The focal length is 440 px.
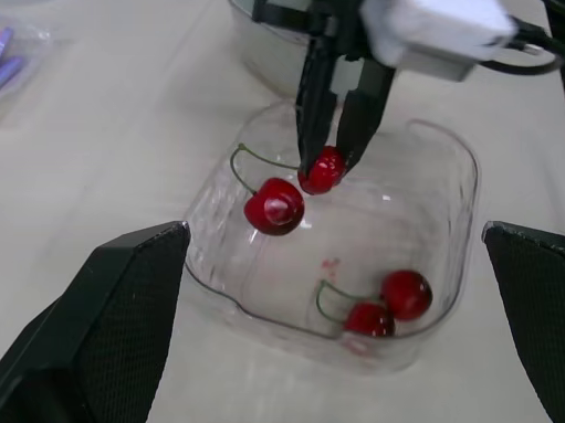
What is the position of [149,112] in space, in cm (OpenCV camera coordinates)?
(-12.6, -9.5, 41.7)

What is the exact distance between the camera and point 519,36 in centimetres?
17.5

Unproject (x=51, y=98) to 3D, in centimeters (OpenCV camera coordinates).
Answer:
(-23.0, -11.3, 43.8)

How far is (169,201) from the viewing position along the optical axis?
13.70 inches

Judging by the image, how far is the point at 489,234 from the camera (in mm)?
98

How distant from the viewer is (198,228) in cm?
30.9

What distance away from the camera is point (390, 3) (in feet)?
0.500

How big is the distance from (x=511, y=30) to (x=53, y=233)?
32.8cm

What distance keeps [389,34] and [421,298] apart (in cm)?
16.3

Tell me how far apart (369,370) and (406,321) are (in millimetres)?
37

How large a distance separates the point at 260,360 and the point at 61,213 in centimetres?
20.3

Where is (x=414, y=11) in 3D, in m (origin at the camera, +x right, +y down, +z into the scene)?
(0.044, -0.068, 0.144)

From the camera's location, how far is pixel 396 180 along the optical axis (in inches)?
13.55

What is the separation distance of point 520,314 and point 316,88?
0.161 meters

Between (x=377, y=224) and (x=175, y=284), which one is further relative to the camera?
(x=377, y=224)

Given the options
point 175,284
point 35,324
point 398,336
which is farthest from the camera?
point 398,336

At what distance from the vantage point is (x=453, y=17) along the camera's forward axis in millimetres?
144

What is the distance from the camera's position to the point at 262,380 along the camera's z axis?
259 millimetres

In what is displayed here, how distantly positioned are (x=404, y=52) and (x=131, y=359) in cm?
13.8

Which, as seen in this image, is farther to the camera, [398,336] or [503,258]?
[398,336]

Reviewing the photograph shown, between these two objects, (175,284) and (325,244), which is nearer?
(175,284)

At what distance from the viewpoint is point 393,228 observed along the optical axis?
12.51 inches

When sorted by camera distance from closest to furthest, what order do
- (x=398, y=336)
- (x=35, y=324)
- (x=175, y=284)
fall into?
(x=35, y=324) → (x=175, y=284) → (x=398, y=336)
